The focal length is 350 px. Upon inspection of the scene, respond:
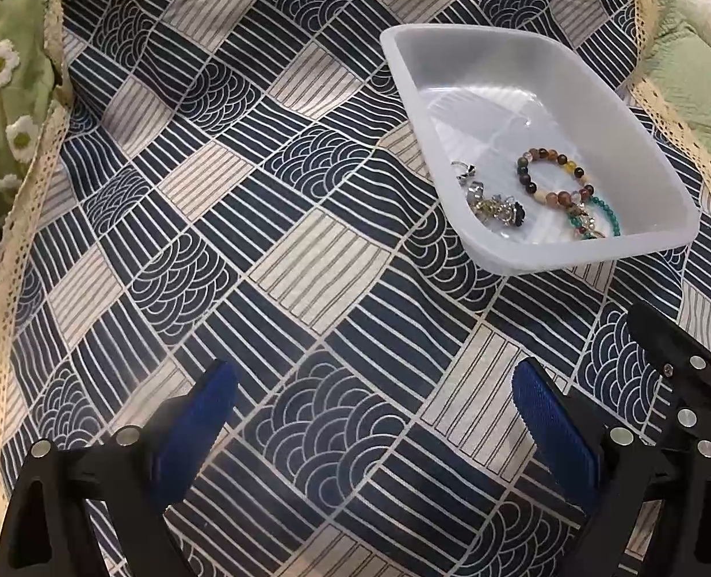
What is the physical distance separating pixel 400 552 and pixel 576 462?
136 millimetres

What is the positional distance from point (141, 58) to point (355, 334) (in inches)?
13.77

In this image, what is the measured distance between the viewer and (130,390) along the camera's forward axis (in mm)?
197

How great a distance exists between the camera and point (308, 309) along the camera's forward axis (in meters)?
0.220

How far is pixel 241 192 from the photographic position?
0.270m

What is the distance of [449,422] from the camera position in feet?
0.608

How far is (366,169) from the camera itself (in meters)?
0.273

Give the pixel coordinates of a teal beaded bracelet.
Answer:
(604, 219)

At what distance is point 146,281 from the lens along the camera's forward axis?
0.772ft

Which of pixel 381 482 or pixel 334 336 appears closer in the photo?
pixel 381 482

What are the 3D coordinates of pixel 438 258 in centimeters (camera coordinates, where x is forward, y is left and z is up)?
(23.3, -5.6, 2.0)

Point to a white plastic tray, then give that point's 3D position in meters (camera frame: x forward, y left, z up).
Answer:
[653, 158], at (0.191, -0.236, 0.098)

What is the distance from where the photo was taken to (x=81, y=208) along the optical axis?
0.911 ft

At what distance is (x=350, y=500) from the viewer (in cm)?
16.9

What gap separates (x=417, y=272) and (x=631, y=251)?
13.7 centimetres

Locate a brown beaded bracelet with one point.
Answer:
(550, 176)

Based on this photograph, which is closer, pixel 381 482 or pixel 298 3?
pixel 381 482

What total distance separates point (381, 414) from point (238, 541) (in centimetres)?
11.6

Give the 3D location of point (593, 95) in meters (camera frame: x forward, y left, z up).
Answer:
(0.240, -0.224, 0.178)
